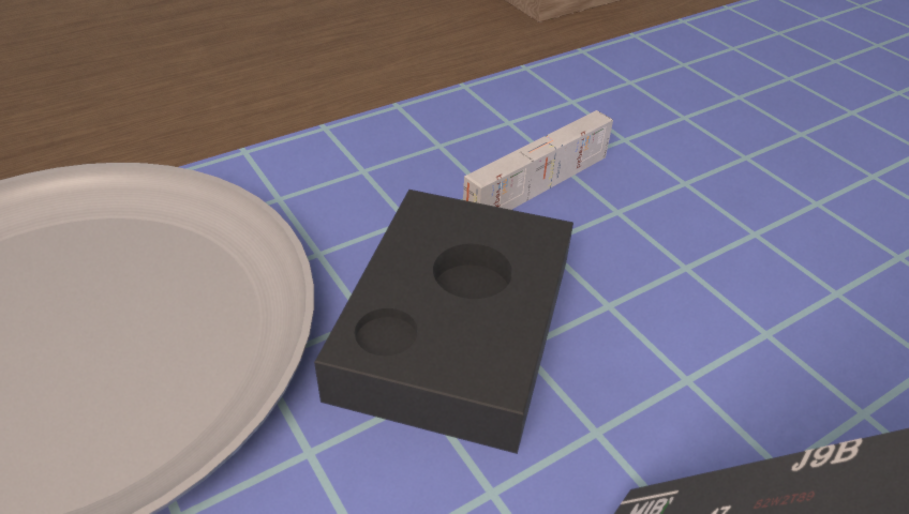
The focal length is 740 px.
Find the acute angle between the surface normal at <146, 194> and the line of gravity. 30°
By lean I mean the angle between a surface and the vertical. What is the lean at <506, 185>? 0°
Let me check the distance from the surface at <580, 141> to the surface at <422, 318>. 13 cm
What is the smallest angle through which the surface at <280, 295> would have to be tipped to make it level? 27°
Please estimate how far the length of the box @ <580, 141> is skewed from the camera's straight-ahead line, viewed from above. 47°
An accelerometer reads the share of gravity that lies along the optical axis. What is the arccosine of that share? 47°
